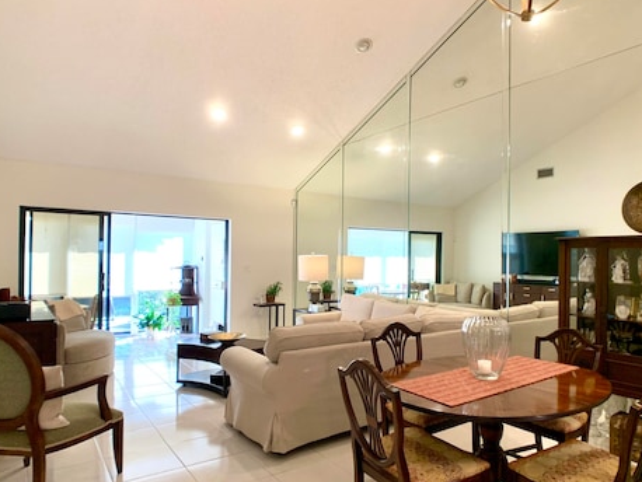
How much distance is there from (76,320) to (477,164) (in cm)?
512

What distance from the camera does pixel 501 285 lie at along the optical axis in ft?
16.3

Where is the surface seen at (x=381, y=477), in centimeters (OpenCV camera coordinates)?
(27, 104, 186)

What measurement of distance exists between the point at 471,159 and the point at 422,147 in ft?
2.18

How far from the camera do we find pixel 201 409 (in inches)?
152

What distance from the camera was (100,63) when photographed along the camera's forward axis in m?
4.37

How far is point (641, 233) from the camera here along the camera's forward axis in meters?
3.16

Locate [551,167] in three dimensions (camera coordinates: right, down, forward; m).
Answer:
(2.93, -0.93, 5.42)

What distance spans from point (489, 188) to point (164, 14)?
3886 mm

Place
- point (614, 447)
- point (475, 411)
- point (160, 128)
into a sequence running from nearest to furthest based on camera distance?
point (475, 411) < point (614, 447) < point (160, 128)

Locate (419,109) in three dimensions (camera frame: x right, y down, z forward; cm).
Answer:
(128, -168, 561)

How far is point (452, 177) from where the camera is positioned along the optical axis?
5.80 meters

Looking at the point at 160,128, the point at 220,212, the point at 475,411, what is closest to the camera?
the point at 475,411

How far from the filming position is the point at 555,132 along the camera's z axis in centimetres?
530

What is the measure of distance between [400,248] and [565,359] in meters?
3.39

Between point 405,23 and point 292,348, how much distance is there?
350 cm

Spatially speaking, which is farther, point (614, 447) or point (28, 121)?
point (28, 121)

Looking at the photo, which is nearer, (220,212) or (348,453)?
(348,453)

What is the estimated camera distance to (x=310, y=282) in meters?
7.29

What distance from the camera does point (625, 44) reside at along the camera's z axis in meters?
4.18

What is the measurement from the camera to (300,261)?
6588mm

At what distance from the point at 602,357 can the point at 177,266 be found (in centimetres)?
773
